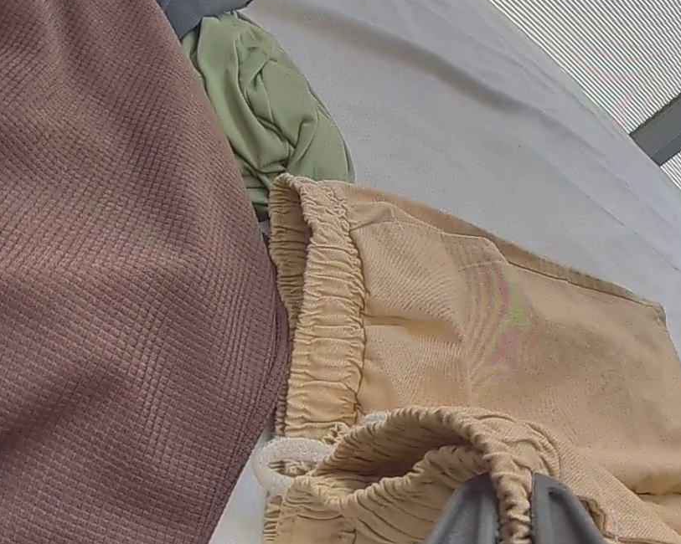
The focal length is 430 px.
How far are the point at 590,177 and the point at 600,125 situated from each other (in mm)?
419

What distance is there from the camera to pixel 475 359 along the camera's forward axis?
0.751ft

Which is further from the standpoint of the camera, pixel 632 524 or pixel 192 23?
pixel 192 23

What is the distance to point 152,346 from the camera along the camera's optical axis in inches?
5.51

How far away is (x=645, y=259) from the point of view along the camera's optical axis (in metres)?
0.520

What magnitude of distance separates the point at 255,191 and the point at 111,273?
9.9 cm

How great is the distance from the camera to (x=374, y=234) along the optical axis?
0.211 m

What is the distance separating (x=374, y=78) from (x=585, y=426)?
33.1 centimetres

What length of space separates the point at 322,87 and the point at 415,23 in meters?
0.274

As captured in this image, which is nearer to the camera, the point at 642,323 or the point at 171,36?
the point at 171,36

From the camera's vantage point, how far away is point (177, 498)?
0.135 meters

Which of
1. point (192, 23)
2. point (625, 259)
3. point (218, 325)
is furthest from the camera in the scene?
point (625, 259)

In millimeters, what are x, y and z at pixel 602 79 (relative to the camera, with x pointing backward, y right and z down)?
(-1121, 791, -627)

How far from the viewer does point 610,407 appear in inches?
10.54

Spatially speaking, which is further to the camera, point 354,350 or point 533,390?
point 533,390

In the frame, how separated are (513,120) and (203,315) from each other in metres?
0.482

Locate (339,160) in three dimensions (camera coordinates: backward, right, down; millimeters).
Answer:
(-248, -2, -63)

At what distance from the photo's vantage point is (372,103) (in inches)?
13.59

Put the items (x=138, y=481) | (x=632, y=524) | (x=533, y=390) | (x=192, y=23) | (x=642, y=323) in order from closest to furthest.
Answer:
(x=632, y=524), (x=138, y=481), (x=192, y=23), (x=533, y=390), (x=642, y=323)

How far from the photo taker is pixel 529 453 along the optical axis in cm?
8.2

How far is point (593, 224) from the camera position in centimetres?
47.3

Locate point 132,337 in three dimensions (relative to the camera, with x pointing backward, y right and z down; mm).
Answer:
(-134, -64, 20)

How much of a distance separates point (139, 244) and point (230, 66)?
0.123 metres
